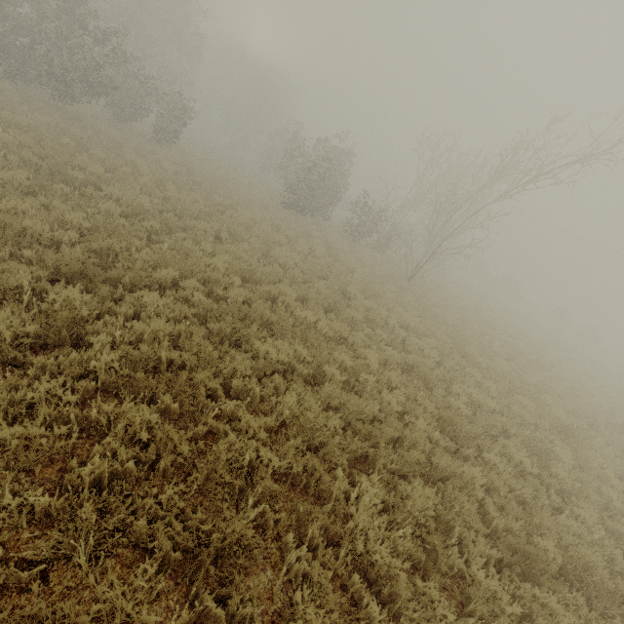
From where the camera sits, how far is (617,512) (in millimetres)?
7219

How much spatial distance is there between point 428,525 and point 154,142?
2652 cm

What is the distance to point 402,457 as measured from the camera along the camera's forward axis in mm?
5539

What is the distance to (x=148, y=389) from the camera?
13.4ft

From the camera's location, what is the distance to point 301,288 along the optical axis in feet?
32.9

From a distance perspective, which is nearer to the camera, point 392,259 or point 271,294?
point 271,294

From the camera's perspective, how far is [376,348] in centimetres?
884

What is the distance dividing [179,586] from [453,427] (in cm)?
599

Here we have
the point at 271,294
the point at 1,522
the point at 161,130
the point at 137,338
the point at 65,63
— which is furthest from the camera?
the point at 161,130

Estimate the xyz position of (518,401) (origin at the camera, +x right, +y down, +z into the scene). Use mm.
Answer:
(6800, 2942, 10289)

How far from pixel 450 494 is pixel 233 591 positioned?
3655 millimetres

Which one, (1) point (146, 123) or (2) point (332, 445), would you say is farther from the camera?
(1) point (146, 123)

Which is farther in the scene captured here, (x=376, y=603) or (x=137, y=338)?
(x=137, y=338)

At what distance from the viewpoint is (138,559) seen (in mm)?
2998

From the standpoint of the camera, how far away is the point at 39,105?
51.9 ft

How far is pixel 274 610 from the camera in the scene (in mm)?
3121

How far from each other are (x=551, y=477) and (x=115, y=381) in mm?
9628

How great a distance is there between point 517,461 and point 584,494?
1.36 meters

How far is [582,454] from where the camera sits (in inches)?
349

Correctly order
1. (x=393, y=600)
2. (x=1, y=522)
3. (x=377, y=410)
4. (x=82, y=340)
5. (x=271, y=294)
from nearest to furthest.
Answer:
(x=1, y=522)
(x=393, y=600)
(x=82, y=340)
(x=377, y=410)
(x=271, y=294)

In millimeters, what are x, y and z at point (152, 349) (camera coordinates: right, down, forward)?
(-2423, 571, 4742)

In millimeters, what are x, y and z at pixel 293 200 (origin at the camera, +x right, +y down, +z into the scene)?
(-1338, -8280, 23141)
